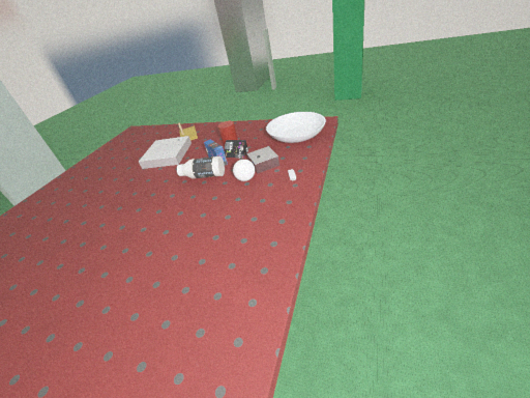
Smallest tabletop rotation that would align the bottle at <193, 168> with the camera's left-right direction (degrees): 6 deg
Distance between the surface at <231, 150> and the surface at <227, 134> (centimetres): 6.0 cm
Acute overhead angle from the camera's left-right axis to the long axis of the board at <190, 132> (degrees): 73 deg
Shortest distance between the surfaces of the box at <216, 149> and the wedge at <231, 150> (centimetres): 1.1 cm
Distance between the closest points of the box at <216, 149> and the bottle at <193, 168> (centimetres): 1.0 cm
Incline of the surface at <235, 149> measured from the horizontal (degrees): 42 deg
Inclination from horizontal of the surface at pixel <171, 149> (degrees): 0 deg
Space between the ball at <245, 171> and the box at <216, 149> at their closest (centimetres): 7.8 cm
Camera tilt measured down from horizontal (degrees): 37 deg
